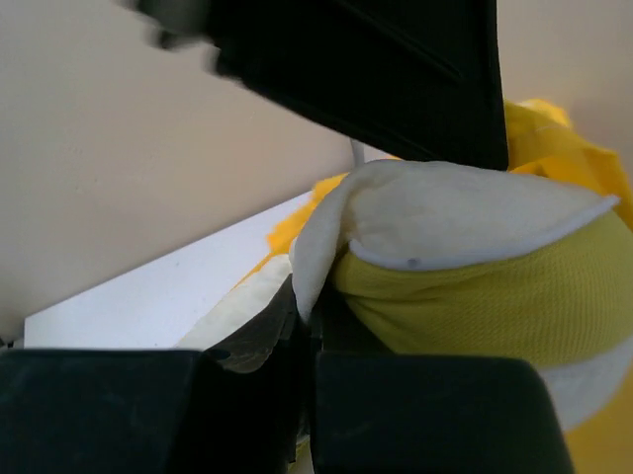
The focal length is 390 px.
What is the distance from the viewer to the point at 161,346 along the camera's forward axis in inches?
20.09

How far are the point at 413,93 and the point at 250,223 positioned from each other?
0.657 meters

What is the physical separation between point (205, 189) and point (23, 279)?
1.038 ft

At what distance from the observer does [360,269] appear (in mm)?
104

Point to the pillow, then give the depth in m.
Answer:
(464,212), 0.101 m

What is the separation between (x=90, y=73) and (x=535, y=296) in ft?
2.128

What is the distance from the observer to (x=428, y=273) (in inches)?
3.87

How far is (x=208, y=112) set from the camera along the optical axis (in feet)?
2.201

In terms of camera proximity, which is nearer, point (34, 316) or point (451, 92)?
point (451, 92)

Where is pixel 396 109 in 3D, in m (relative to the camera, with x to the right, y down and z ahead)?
(0.019, -0.033, 0.102)

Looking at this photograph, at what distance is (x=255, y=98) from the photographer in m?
0.710

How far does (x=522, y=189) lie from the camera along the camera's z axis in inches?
4.20

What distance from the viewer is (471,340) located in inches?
3.96

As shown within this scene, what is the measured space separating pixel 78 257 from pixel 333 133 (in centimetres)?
53.6

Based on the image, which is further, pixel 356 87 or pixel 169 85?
pixel 169 85

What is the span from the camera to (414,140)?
4.27 inches

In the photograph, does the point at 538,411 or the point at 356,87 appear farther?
the point at 356,87

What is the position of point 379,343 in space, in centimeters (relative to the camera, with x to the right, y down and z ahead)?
(1.2, 2.3, 8.3)
